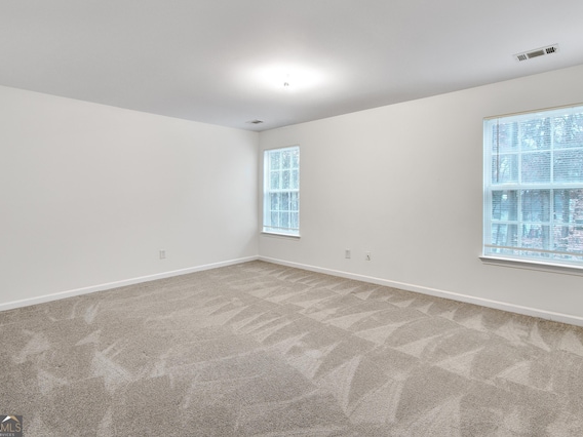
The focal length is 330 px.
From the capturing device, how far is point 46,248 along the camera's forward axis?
3729mm

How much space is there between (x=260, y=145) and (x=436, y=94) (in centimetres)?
321

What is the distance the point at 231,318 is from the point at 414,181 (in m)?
2.76

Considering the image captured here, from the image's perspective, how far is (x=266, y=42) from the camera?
8.29 ft

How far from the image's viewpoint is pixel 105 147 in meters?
4.18

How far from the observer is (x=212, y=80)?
3332mm

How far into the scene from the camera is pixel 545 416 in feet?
6.03

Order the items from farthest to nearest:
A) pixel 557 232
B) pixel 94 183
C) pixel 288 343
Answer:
pixel 94 183 → pixel 557 232 → pixel 288 343

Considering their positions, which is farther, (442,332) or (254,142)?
(254,142)

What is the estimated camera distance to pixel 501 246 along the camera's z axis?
11.6ft

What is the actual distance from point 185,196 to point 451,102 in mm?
3858

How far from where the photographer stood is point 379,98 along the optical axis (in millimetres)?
4034

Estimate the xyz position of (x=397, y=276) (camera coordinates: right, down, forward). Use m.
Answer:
(1.40, 0.77, 4.34)

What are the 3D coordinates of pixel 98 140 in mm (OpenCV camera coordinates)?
(-2471, -1002, 4104)

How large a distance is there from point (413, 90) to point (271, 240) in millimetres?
3398

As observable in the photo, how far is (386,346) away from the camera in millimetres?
2678

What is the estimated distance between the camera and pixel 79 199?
397cm

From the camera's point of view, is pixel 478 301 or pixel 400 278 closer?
pixel 478 301

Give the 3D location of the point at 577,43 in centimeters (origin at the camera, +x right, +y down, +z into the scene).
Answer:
(223, -137, 259)

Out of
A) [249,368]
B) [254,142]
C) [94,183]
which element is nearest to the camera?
[249,368]

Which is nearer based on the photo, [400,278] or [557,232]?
[557,232]

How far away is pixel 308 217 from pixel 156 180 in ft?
7.87

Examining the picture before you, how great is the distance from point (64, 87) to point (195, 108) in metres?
1.47
